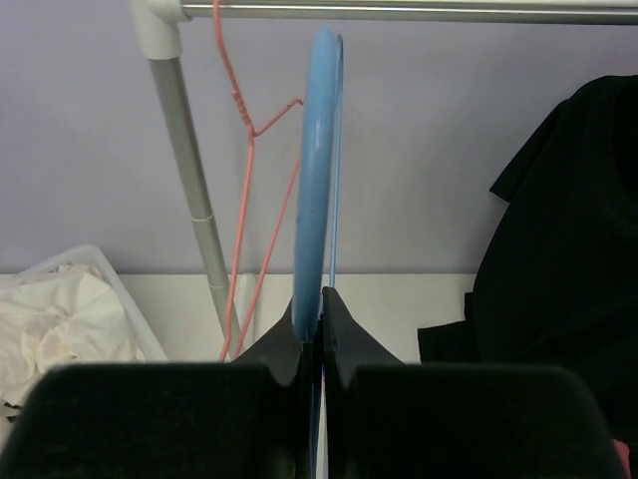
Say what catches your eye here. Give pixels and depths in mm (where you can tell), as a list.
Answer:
- blue hanger [317, 180]
- red wire hanger [250, 131]
- black t-shirt [568, 280]: 426 mm

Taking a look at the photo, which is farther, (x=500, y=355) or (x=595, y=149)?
(x=500, y=355)

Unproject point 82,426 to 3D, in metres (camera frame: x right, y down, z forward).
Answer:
(-0.019, 0.015, 0.031)

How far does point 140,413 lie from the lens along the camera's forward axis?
1.24 inches

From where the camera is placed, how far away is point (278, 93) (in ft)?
1.603

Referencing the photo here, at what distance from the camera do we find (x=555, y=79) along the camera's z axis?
0.469 meters

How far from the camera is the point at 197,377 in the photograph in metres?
0.033

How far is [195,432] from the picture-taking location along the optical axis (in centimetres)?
3.0

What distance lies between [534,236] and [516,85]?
187 mm

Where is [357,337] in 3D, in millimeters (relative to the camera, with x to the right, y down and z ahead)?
(8, 22, 93)

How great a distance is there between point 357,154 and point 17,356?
1.858 ft

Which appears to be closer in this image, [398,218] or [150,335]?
[150,335]

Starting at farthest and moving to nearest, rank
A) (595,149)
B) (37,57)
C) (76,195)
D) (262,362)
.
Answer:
(76,195) → (37,57) → (595,149) → (262,362)

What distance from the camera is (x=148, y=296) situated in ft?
2.428

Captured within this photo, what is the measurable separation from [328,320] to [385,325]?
596mm

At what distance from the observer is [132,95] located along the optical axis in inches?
19.46

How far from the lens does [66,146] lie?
55.5cm

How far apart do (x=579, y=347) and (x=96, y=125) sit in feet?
2.122
